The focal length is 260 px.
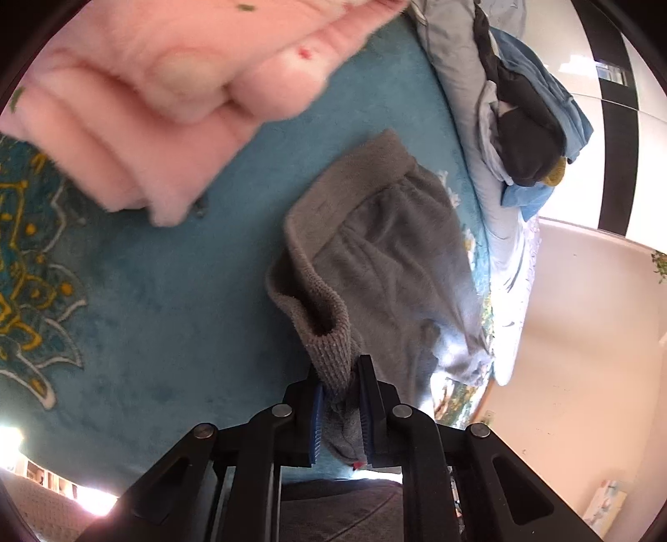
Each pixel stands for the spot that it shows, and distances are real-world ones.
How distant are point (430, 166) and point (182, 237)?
27.3 cm

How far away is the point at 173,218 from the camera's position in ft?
0.319

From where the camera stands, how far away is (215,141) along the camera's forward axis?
0.278ft

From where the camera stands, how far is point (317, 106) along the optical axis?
15.3 cm

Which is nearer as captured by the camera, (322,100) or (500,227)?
(322,100)

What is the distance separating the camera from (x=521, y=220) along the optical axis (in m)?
0.441

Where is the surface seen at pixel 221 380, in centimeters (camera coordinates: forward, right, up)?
(15.7, -8.0, -6.6)

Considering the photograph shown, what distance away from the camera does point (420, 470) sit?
0.049 meters

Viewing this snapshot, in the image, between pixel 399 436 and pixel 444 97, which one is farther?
pixel 444 97

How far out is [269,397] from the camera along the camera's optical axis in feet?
0.611

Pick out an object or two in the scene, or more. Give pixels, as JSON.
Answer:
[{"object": "ribbed waistband", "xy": [329, 350]}, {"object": "bed", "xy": [159, 300]}, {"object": "pink blanket", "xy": [138, 104]}]

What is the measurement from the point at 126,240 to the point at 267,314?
4.12 inches

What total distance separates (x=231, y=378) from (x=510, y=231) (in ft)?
1.826

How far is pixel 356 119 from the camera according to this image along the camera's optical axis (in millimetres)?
178

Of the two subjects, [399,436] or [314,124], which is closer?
[399,436]

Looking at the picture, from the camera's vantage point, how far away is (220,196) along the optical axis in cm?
13.0

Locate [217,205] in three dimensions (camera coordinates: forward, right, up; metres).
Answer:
(0.130, -0.067, 0.046)

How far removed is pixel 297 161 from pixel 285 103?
0.072 metres
